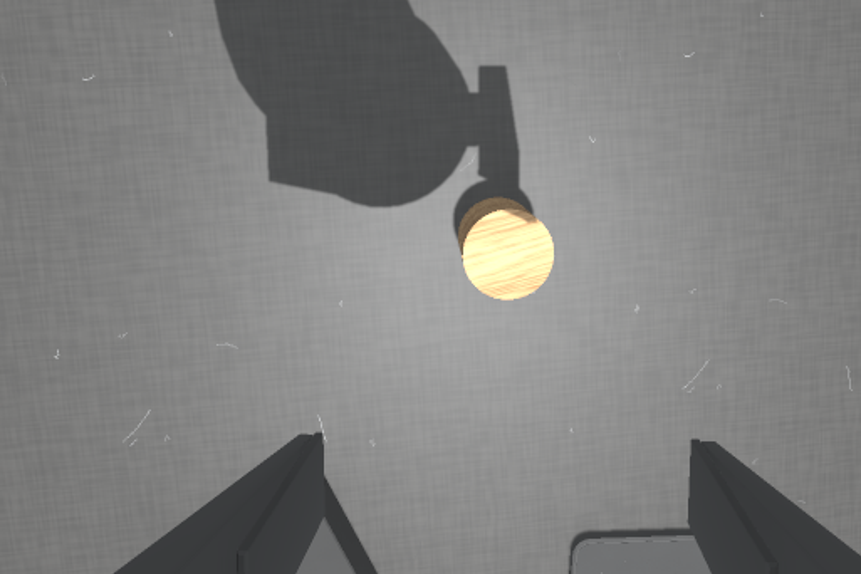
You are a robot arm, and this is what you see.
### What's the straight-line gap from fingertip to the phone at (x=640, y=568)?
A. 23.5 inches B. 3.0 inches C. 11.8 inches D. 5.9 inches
C

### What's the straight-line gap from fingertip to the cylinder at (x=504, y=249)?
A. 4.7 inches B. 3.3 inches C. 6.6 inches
C

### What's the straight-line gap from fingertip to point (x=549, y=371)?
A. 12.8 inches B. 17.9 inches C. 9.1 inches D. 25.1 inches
C

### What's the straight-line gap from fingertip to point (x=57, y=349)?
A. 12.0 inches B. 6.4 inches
A

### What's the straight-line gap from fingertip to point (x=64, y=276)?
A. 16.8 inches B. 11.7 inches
B

